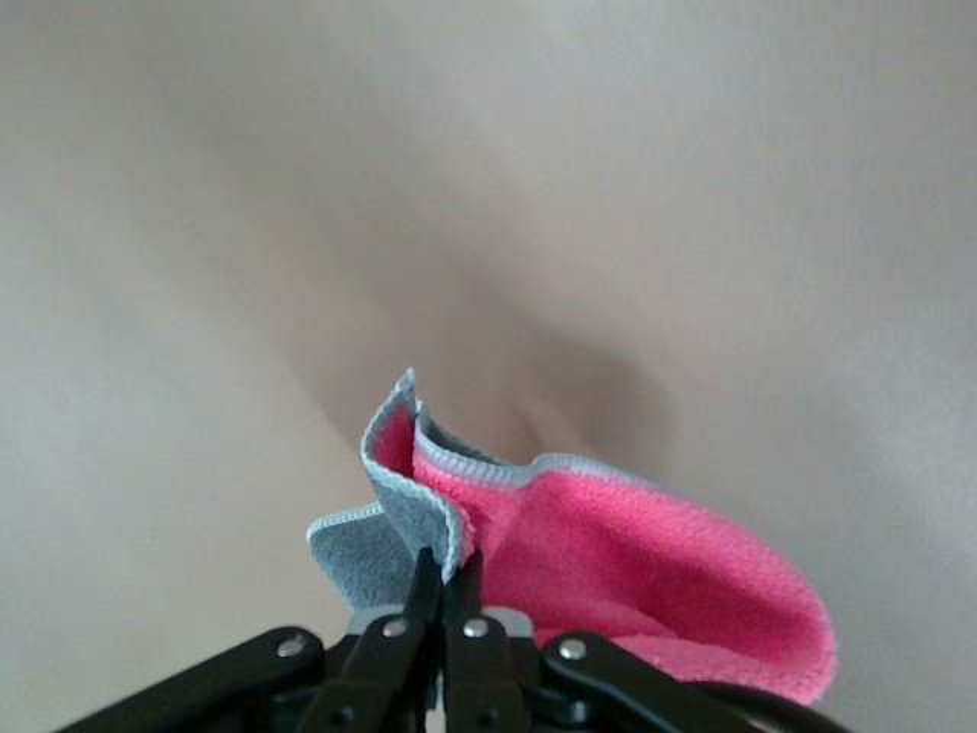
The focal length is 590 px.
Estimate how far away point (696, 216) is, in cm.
25.0
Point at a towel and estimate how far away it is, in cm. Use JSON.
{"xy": [588, 548], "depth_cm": 16.6}
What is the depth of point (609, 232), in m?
0.262
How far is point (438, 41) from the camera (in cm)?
26.4
